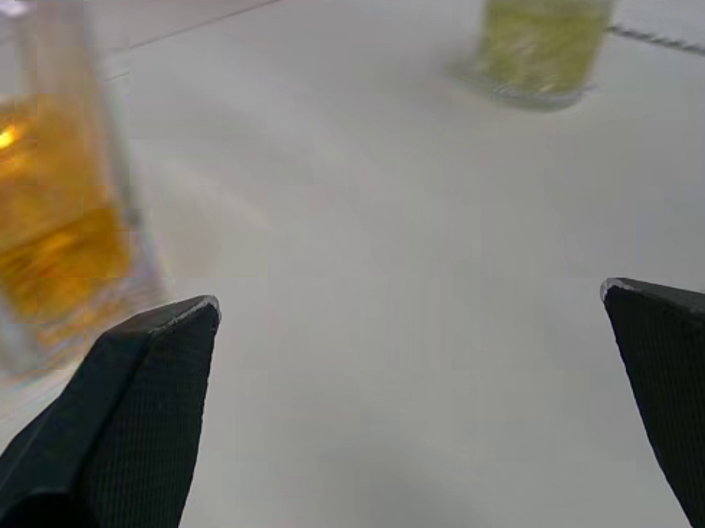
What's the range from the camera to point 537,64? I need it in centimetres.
30.1

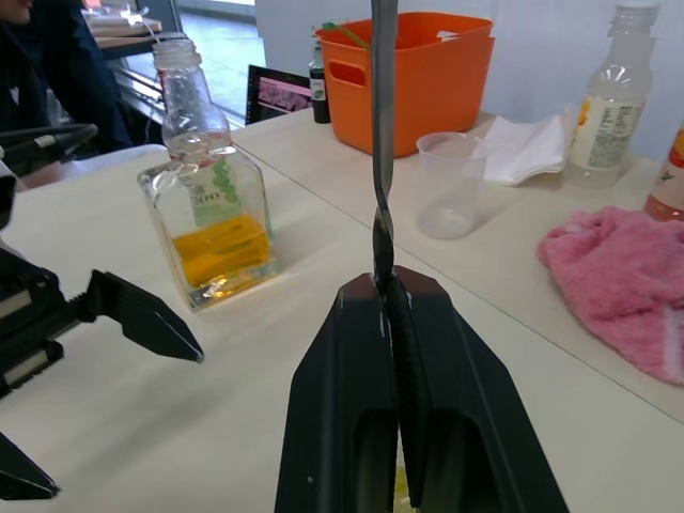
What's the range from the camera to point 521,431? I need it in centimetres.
5.9

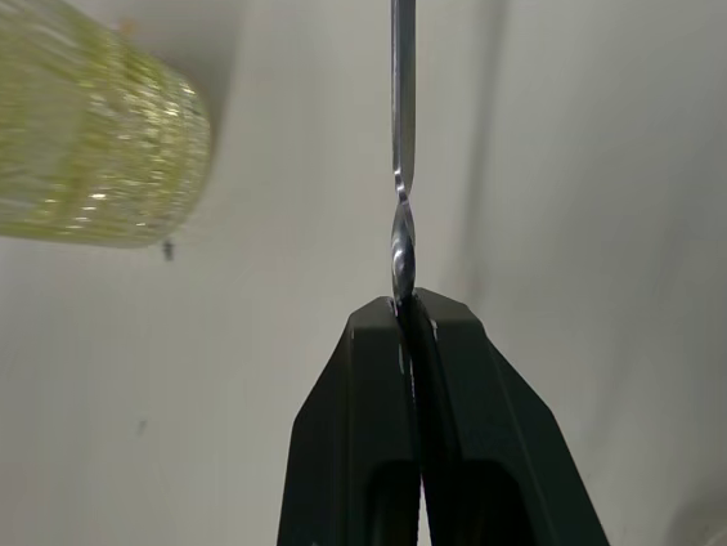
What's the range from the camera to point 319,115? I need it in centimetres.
16.1

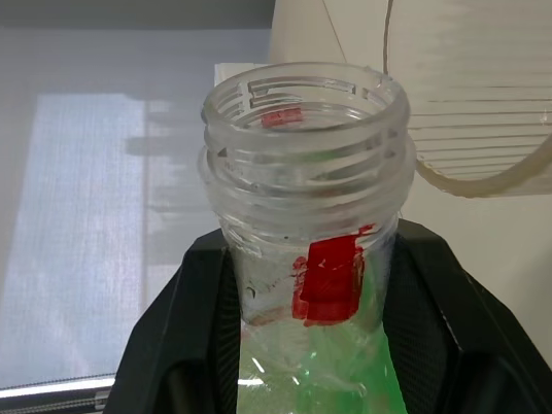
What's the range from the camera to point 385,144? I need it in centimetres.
6.6

